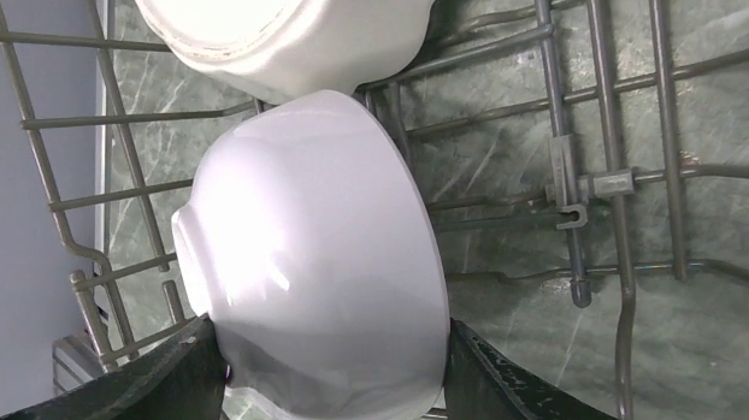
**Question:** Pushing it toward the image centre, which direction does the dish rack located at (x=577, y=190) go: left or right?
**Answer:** left

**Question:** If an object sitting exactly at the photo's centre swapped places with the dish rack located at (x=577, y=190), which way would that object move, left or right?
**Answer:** right

